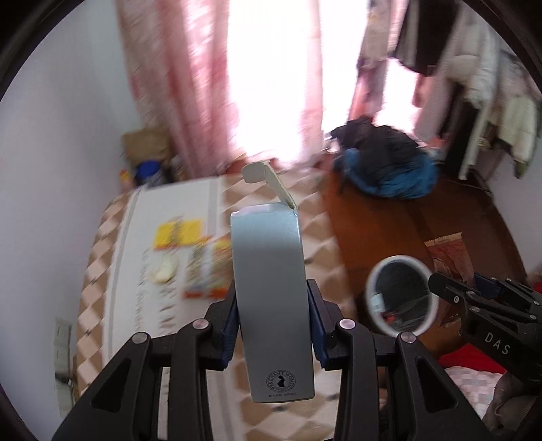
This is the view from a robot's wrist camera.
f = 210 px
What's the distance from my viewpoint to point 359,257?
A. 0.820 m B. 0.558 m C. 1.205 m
A
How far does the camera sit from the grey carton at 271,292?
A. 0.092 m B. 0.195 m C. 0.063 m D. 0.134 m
A
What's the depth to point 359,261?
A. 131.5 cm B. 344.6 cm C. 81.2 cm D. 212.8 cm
C
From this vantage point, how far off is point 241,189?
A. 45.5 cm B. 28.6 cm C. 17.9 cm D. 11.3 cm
A
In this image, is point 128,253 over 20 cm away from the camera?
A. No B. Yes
B
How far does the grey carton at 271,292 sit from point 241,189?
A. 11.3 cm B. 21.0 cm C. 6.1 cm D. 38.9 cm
D
